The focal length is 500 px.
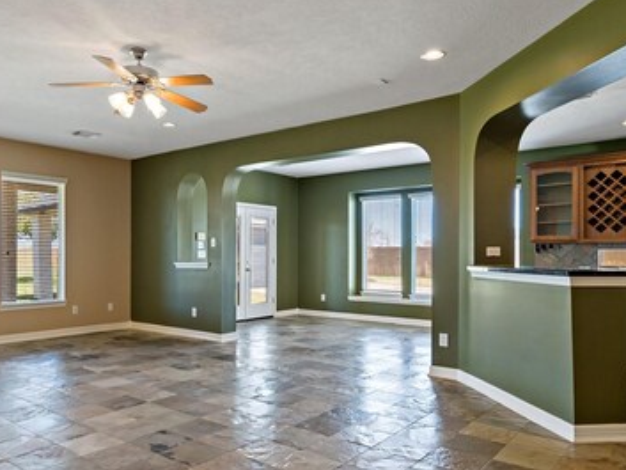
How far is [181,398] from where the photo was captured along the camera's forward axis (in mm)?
4118

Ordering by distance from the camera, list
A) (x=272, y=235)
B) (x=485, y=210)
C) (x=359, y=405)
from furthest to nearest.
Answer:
(x=272, y=235)
(x=485, y=210)
(x=359, y=405)

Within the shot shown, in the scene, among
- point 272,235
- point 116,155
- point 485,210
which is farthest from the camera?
point 272,235

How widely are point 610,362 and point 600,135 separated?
174 inches

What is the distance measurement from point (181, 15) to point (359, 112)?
9.07 feet

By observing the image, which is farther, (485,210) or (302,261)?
(302,261)

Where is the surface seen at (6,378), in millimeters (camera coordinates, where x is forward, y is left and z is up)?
(4577, 3042, -1421)

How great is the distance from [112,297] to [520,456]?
21.4 feet

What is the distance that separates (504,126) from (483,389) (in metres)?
2.34

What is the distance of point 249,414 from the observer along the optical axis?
3.76 meters

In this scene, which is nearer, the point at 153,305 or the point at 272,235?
the point at 153,305

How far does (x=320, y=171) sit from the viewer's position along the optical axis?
953 cm

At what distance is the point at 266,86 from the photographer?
4618mm

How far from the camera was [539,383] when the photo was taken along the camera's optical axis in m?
3.80

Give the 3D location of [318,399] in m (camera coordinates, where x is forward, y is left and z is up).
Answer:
(4.20, -0.02, -1.41)

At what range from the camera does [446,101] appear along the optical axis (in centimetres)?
511

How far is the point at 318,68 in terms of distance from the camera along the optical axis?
4.22 meters

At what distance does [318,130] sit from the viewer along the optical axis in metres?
6.00

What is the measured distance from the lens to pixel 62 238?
7.13m

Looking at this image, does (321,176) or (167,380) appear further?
(321,176)

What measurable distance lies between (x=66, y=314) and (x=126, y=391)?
3506 millimetres

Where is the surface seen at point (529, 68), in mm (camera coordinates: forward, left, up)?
(3911, -1566, 1220)

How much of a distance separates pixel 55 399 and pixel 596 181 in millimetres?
6958
